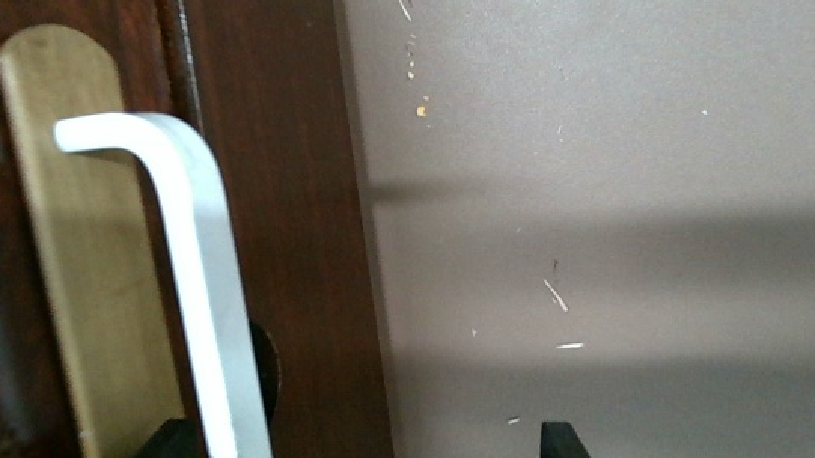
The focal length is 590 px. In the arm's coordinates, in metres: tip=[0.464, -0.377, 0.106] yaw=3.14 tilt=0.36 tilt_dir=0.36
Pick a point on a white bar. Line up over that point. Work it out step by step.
White bar: pixel (208, 297)
Going straight down, the gripper lands at: (467, 297)
Error right in the picture ≈ -0.016 m
Error up in the picture ≈ 0.054 m
Picture right, in the arm's axes = (cos(yaw), sin(yaw)) = (cos(3.14), sin(3.14)) = (-1.000, 0.002)
Picture up, in the arm's axes = (-sin(yaw), cos(yaw)) = (-0.002, -1.000)
Move = error right · picture right + error up · picture up = -0.016 · (-1.000, 0.002) + 0.054 · (-0.002, -1.000) = (0.016, -0.054) m
New position = tip + move = (0.464, -0.377) + (0.016, -0.054) = (0.480, -0.431) m
Length of the move = √(0.016² + (-0.054)²) = 0.056 m
Lined up before moving (within 0.02 m)? 0.056 ≥ 0.02, so no
